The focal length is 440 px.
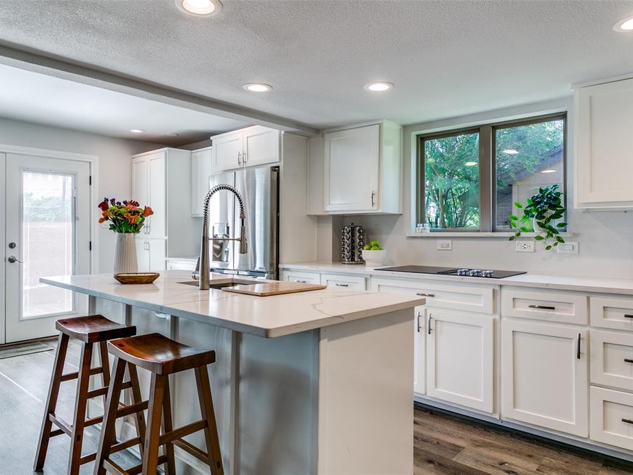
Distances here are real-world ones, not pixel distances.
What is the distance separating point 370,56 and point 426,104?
98 centimetres

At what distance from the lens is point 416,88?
283 cm

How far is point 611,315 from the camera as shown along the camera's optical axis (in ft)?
7.55

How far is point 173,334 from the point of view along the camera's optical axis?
2126mm

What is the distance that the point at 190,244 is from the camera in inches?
201

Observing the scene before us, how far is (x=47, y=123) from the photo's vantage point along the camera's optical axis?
4.65 m

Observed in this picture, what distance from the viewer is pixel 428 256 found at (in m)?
3.70

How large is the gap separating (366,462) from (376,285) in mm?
1653

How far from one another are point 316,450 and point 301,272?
2259 mm

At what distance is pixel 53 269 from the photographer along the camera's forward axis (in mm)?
4837

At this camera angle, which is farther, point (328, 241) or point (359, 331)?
point (328, 241)

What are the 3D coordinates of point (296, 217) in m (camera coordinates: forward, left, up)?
(4.01, 0.18, 0.18)

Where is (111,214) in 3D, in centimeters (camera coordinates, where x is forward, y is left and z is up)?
(254, 118, 13)

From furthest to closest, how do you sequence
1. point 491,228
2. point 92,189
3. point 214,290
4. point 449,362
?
point 92,189 > point 491,228 > point 449,362 > point 214,290

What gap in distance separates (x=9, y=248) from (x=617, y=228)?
5355mm

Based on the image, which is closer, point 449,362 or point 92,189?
point 449,362

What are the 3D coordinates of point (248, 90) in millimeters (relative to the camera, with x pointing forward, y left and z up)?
(2917, 448, 973)

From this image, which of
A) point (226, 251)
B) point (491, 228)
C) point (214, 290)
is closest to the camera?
point (214, 290)

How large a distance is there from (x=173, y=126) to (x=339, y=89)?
248cm

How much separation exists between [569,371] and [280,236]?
239 centimetres

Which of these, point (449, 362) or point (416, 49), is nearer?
point (416, 49)

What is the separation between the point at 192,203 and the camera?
5.05 meters

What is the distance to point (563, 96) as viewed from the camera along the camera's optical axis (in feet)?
9.69
